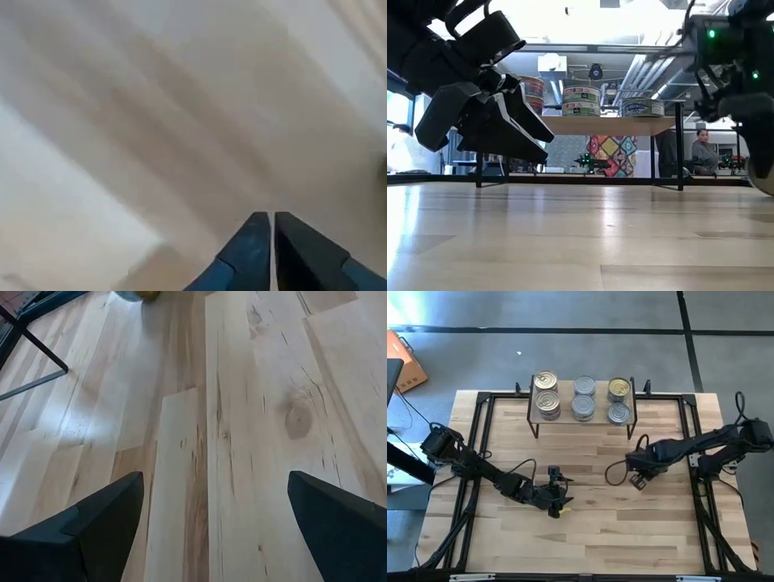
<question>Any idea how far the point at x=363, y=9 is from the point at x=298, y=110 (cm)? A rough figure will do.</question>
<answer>4 cm</answer>
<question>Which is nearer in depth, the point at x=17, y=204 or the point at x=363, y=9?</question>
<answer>The point at x=363, y=9</answer>
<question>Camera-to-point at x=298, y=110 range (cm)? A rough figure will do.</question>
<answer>12 cm</answer>
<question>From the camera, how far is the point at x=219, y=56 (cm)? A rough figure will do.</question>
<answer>12 cm</answer>
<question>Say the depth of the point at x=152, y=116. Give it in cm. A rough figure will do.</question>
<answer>13 cm</answer>
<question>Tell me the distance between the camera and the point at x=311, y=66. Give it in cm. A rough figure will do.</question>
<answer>12 cm</answer>
